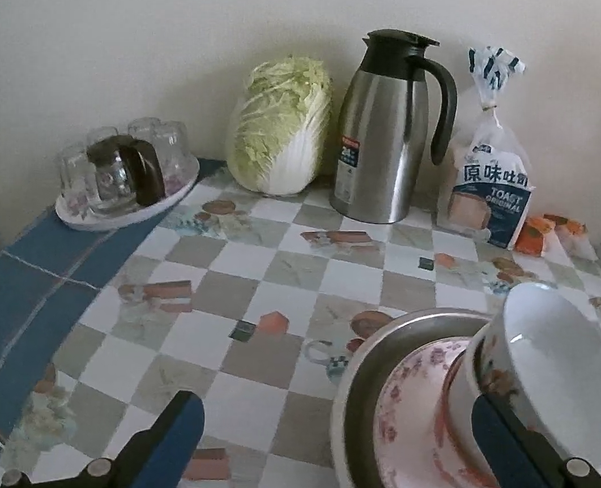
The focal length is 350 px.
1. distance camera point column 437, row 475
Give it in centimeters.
19.2 centimeters
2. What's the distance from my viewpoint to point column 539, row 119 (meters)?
0.454 meters
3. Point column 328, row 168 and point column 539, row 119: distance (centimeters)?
37.7 centimeters
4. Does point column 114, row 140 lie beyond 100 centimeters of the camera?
no
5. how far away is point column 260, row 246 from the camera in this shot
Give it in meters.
0.447 meters
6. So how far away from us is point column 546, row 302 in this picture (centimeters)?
17.1 centimeters
